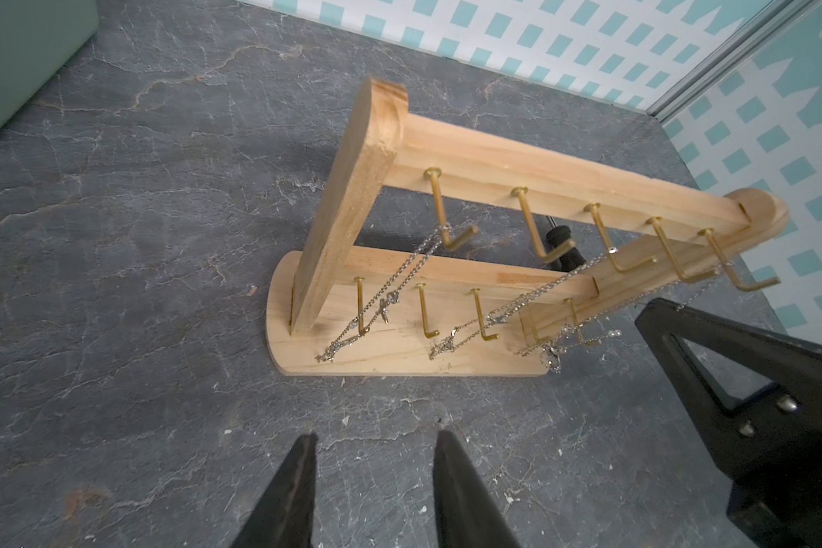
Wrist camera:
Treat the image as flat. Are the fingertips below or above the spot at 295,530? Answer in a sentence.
The fingertips appear above the spot at 295,530 in the image.
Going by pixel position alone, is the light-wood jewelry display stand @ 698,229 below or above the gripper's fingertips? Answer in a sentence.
The light-wood jewelry display stand @ 698,229 appears above the gripper's fingertips in the image.
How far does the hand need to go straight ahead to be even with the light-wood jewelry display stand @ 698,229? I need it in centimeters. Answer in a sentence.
The light-wood jewelry display stand @ 698,229 lies ahead of the gripper tips, along the gripper axis, by 10.9 centimeters.
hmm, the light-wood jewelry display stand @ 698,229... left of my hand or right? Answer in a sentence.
The side of the gripper that the light-wood jewelry display stand @ 698,229 is on is the right.
